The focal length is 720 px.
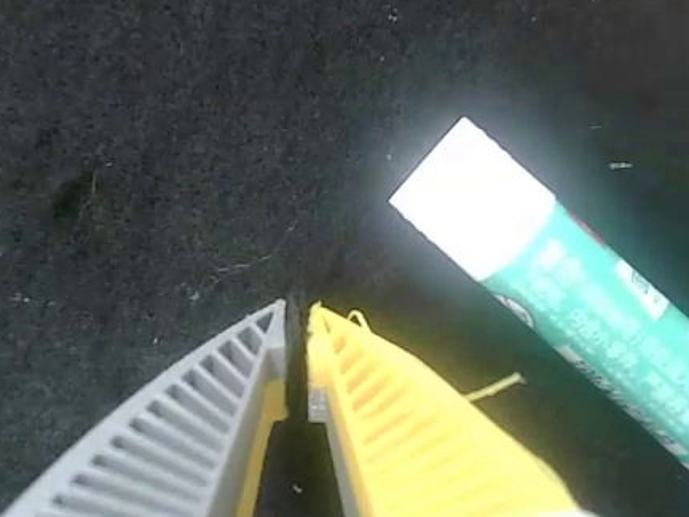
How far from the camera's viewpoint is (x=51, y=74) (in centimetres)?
13.5

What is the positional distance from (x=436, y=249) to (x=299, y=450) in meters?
0.04

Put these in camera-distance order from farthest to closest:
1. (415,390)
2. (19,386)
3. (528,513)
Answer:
(19,386) > (415,390) > (528,513)

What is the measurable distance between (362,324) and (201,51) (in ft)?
0.20

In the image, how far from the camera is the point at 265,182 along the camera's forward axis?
0.446 ft

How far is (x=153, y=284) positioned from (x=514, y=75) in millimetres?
79

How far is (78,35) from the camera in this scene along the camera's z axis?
0.14 metres

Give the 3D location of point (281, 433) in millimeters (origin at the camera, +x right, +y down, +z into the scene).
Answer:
(-11, 31, 131)

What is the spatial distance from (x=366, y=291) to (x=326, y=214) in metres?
0.02

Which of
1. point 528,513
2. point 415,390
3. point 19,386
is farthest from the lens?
point 19,386

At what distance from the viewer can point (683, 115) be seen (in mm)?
138

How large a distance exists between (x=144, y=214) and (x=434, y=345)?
59 mm

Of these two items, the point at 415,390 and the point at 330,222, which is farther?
the point at 330,222

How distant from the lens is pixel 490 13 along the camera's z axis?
5.38 inches

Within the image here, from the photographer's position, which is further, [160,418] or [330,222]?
[330,222]

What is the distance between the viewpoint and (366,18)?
13.6cm

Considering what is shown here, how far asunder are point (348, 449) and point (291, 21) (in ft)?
0.26

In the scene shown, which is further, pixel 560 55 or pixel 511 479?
pixel 560 55

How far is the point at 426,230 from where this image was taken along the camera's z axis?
0.409 ft

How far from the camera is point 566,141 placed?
13.7 centimetres

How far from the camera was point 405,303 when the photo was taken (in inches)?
5.38

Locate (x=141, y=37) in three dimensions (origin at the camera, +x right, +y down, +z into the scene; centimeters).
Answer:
(-3.8, -4.2, 13.5)

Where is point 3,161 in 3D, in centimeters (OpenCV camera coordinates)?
(-6.3, -1.8, 13.6)
